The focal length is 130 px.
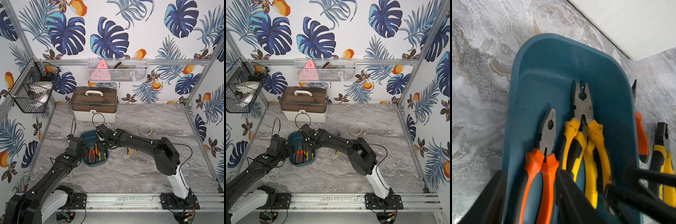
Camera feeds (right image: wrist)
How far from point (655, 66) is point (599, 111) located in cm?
25.4

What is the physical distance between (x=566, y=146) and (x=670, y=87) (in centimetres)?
36.9

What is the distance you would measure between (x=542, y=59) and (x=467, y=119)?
0.12m

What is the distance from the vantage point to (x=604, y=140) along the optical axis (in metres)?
0.23

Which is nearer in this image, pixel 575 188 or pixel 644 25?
pixel 575 188

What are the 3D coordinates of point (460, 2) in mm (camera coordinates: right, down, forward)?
(-134, -135, 139)

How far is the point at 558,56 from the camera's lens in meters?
0.18

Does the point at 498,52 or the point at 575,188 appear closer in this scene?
the point at 575,188

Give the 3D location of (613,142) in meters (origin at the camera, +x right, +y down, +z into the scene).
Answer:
(0.069, 0.042, 0.224)

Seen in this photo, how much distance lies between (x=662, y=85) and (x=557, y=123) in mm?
331

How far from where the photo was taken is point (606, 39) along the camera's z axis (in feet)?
0.98

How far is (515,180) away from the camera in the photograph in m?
0.16

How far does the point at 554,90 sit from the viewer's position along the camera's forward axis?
0.21 meters

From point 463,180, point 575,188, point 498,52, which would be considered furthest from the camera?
point 498,52

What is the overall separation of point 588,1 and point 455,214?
341 millimetres

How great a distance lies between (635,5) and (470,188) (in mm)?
330

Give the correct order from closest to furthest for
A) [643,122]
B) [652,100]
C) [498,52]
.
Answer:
[498,52] → [643,122] → [652,100]

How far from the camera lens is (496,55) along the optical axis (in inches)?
6.28

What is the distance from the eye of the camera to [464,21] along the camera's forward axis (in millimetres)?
140

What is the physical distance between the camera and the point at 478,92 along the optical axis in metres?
0.14

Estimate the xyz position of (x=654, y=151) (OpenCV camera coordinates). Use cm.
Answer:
(17.9, 7.5, 33.3)

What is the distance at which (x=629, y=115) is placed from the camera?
0.21 metres

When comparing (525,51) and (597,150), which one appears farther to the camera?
(597,150)
